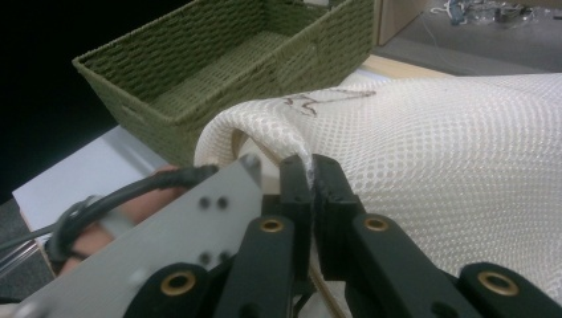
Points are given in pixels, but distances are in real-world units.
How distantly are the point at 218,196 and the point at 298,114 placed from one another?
0.08 m

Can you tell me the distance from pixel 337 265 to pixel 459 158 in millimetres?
106

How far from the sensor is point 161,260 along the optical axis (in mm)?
102

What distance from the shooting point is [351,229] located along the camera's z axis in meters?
0.07

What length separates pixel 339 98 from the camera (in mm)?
197

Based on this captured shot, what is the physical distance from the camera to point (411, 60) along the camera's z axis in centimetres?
161.3

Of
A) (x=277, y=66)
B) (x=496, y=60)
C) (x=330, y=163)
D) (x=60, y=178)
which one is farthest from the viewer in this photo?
(x=496, y=60)

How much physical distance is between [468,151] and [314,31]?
281 millimetres

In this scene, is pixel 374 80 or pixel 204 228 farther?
pixel 374 80

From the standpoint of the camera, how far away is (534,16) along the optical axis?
5.636 feet

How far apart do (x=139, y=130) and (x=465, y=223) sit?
38.5 centimetres

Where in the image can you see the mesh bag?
(449, 153)

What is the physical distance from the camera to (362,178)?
0.14 metres

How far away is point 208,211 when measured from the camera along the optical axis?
11.9 centimetres

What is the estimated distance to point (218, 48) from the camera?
555 mm

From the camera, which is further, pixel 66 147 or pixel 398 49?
pixel 398 49

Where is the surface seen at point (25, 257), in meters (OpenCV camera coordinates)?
(-0.992, 0.386, 1.115)

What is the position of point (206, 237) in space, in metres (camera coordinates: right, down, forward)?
(-0.030, 0.032, 0.115)
